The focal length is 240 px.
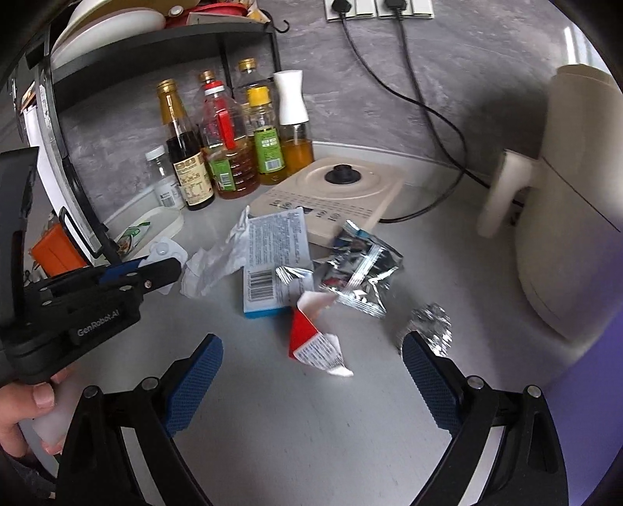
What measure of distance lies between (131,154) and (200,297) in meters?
0.349

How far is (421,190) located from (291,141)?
242 mm

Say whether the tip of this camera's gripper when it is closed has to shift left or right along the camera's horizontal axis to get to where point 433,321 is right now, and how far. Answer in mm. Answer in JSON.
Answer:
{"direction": "right", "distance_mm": 84}

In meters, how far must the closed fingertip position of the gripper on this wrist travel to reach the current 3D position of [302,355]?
0.053

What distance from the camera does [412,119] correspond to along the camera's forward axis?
30.7 cm

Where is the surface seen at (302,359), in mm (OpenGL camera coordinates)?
(-7, -70, -172)

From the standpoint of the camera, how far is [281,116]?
1.164 feet

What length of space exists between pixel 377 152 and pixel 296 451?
16.98 inches

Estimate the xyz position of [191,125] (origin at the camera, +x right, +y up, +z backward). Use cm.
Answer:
(-20.8, 24.5, -32.0)

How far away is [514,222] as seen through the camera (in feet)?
0.883

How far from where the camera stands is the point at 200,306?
9.22 inches

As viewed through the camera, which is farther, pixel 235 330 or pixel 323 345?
pixel 235 330

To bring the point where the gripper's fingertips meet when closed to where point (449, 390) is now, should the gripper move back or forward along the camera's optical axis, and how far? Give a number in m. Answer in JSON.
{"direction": "back", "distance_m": 0.065}

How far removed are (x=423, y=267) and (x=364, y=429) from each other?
17.3 centimetres

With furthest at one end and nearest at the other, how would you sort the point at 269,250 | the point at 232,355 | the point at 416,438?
1. the point at 269,250
2. the point at 232,355
3. the point at 416,438

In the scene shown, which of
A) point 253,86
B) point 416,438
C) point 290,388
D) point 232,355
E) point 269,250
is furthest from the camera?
point 253,86

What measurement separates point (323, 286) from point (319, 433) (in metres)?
0.122

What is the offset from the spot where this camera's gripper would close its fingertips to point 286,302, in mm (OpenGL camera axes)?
(-22, 7, -70)

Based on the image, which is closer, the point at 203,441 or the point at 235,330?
the point at 203,441

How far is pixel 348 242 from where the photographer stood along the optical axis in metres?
0.222

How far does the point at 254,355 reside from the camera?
0.621 feet

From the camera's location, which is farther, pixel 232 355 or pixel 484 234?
pixel 484 234

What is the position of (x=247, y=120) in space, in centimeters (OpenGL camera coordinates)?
(-11.2, 25.5, -35.0)

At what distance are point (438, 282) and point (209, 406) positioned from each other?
243 mm

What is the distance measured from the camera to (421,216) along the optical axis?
0.303 meters

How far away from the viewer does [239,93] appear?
37.8cm

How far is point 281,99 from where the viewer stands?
33.1 cm
